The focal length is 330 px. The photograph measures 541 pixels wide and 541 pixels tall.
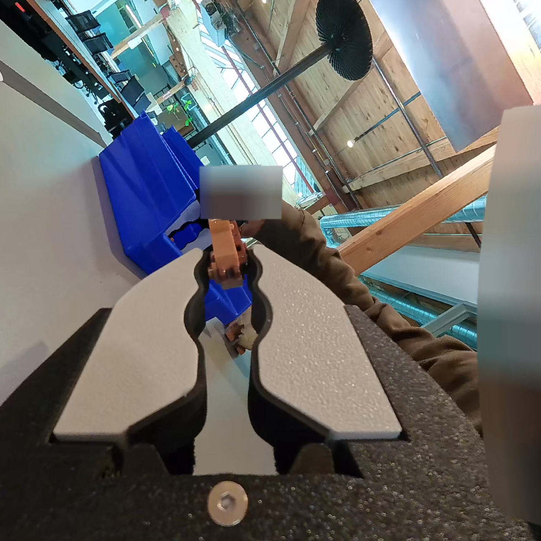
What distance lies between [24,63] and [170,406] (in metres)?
0.583

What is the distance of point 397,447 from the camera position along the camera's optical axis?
0.209 feet

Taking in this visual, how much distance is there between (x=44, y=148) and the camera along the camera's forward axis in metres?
0.318

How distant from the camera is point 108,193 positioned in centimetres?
43.5

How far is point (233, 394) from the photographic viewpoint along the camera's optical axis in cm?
42.3

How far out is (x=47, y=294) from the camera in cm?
18.5

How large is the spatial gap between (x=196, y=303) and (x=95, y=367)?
3.3cm

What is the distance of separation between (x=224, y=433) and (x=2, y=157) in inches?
11.84

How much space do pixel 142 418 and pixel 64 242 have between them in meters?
0.232

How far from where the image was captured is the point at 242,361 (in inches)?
23.13

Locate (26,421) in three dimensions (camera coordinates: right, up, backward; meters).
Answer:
(-0.048, -0.030, -0.059)

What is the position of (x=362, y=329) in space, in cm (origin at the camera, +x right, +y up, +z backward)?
(2.3, -1.5, -9.0)

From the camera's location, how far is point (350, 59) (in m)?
1.721

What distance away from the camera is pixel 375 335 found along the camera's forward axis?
0.089m

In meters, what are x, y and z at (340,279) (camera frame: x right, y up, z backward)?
(0.097, -0.014, -0.514)

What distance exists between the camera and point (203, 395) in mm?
71
